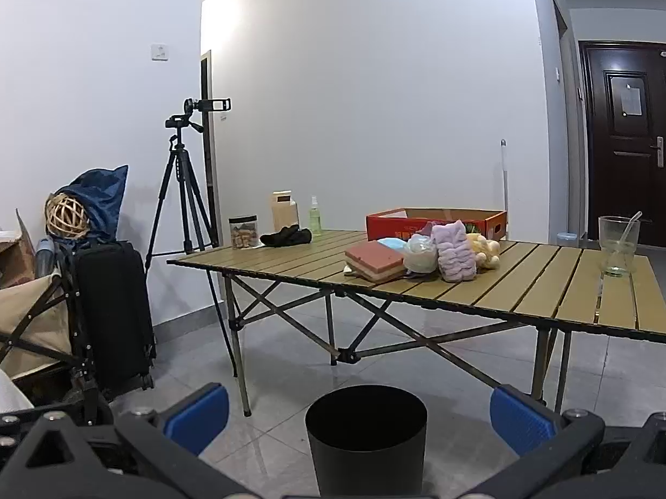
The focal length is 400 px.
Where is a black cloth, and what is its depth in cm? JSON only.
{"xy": [292, 235], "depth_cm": 114.8}
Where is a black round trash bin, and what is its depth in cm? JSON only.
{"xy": [367, 432], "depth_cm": 82.4}
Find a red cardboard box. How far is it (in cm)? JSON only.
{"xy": [400, 223], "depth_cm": 102.7}
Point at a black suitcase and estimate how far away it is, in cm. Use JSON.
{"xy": [115, 323], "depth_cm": 117.9}
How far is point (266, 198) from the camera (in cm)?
321.6
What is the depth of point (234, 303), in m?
1.09
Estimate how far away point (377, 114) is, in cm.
239.2
